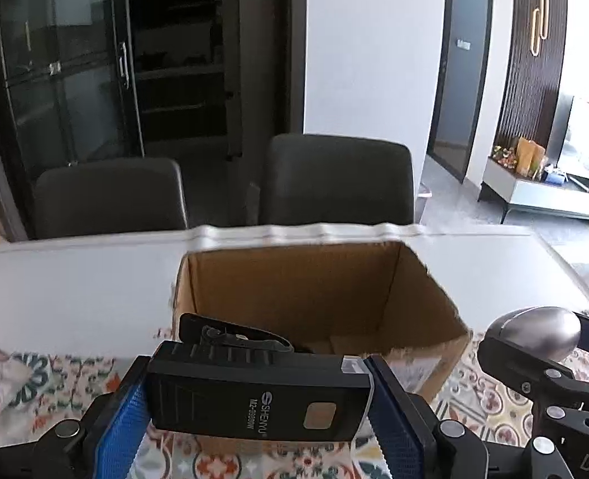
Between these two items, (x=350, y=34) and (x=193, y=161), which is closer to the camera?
(x=350, y=34)

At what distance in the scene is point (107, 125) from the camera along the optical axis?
1.344 meters

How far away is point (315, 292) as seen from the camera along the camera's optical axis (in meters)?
0.375

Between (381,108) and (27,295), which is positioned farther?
(381,108)

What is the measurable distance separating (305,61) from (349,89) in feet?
0.718

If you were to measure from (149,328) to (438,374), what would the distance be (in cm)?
36.4

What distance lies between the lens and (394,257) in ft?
1.212

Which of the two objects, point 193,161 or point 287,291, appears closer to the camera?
point 287,291

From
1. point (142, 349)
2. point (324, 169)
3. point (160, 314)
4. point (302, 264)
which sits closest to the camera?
point (302, 264)

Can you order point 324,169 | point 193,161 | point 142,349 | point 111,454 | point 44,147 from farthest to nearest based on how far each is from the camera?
point 193,161, point 44,147, point 324,169, point 142,349, point 111,454

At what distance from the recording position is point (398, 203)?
2.731 feet

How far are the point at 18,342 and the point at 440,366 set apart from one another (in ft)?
1.789

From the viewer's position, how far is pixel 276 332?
39.7 cm

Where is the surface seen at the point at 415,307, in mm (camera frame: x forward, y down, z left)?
(339, 68, -127)

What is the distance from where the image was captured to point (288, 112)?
4.453ft

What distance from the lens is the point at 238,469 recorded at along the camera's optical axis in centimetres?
28.1

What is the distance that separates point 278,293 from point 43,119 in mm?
1581

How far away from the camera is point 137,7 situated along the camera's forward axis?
2.460 m

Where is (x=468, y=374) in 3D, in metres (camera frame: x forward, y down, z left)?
(0.390, 0.172, -0.237)

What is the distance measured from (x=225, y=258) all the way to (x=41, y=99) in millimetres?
1539

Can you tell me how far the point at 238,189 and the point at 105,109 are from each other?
0.788 metres

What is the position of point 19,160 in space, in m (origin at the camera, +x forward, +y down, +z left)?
(1.287, -0.445, 1.354)

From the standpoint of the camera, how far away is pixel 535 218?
2453 millimetres
